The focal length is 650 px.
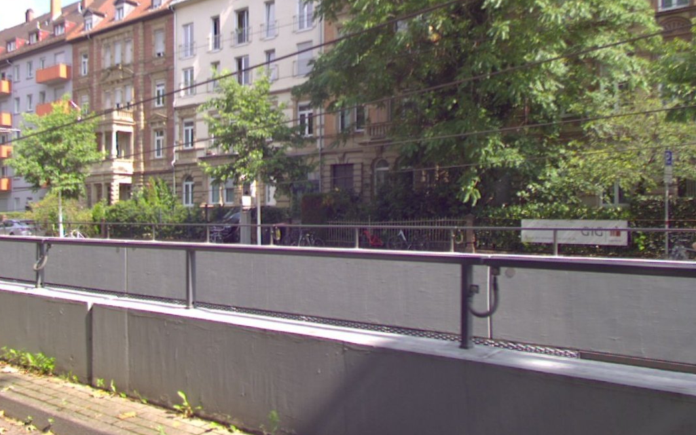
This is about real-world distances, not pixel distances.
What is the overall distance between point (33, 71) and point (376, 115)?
1374 inches

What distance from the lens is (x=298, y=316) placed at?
13577 mm

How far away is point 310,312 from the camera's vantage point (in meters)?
13.5

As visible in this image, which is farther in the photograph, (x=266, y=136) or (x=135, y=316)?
(x=266, y=136)

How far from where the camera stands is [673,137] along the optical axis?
2245cm

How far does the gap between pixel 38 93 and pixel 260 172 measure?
1436 inches

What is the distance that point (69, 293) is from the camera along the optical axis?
18.4 m

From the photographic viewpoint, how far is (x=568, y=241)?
23.7 meters

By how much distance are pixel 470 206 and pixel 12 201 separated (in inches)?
1773

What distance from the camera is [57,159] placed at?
113 feet

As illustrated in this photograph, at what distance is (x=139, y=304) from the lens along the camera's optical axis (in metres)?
16.6

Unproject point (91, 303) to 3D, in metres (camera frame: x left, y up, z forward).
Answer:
(7.27, -2.39, 17.85)

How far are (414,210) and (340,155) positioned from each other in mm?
9532

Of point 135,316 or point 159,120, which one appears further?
point 159,120

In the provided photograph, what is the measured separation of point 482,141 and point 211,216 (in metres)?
17.7

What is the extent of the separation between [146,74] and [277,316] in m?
35.2

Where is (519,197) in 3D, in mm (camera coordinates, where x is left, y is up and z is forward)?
(-6459, 762, 26153)

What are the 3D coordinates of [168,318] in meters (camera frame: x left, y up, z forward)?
(4.51, -2.49, 16.03)

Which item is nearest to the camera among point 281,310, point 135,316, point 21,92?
point 281,310

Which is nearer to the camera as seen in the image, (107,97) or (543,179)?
(543,179)

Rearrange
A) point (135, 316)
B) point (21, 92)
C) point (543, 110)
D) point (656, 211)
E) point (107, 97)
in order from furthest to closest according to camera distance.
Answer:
point (21, 92) → point (107, 97) → point (543, 110) → point (656, 211) → point (135, 316)

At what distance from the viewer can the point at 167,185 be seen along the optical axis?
43495 millimetres

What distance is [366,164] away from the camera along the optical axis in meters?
32.3
